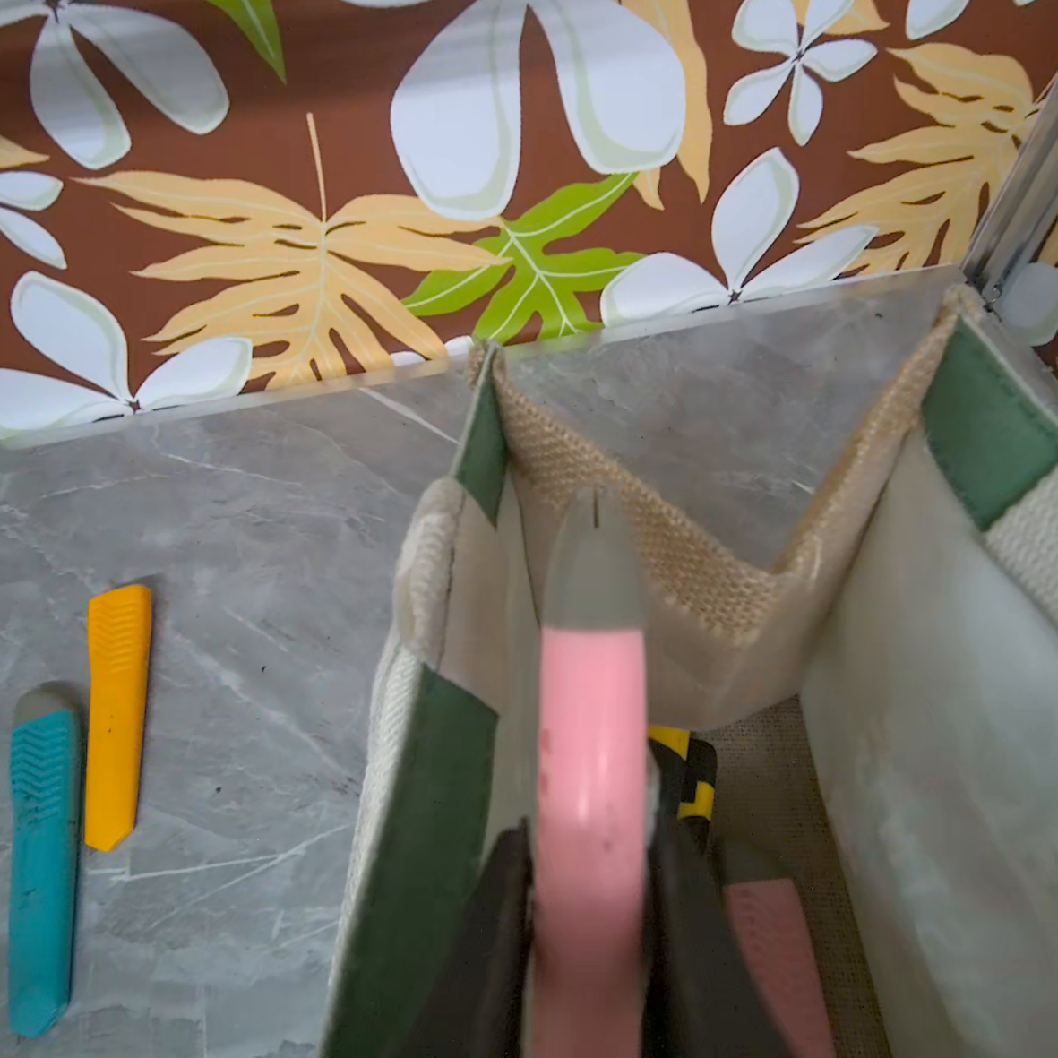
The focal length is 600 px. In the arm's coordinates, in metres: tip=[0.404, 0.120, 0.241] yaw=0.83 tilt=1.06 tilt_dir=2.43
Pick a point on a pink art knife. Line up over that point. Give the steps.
Pink art knife: pixel (590, 726)
Going straight down, the gripper lands at: (576, 863)
Error right in the picture ≈ 0.003 m
Error up in the picture ≈ 0.011 m
Picture right, in the arm's axes = (cos(yaw), sin(yaw)) = (cos(0.83), sin(0.83)) = (0.675, 0.738)
Picture up, in the arm's axes = (-sin(yaw), cos(yaw)) = (-0.738, 0.675)
Move = error right × picture right + error up × picture up = 0.003 × (0.675, 0.738) + 0.011 × (-0.738, 0.675) = (-0.006, 0.010) m
Goal = tip + move = (0.404, 0.120) + (-0.006, 0.010) = (0.398, 0.130) m
Distance to move = √((-0.006)² + 0.010²) = 0.012 m
Lined up to begin with (within 0.02 m)? 0.012 < 0.02, so yes
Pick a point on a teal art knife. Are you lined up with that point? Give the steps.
Teal art knife: pixel (40, 859)
Going straight down, the gripper lands at: (576, 863)
Error right in the picture ≈ -0.281 m
Error up in the picture ≈ 0.025 m
Picture right, in the arm's axes = (cos(yaw), sin(yaw)) = (cos(0.83), sin(0.83)) = (0.675, 0.738)
Picture up, in the arm's axes = (-sin(yaw), cos(yaw)) = (-0.738, 0.675)
Move = error right × picture right + error up × picture up = -0.281 × (0.675, 0.738) + 0.025 × (-0.738, 0.675) = (-0.208, -0.191) m
Goal = tip + move = (0.404, 0.120) + (-0.208, -0.191) = (0.196, -0.071) m
Distance to move = √((-0.208)² + (-0.191)²) = 0.282 m
Lined up (within 0.02 m)? 0.282 ≥ 0.02, so no
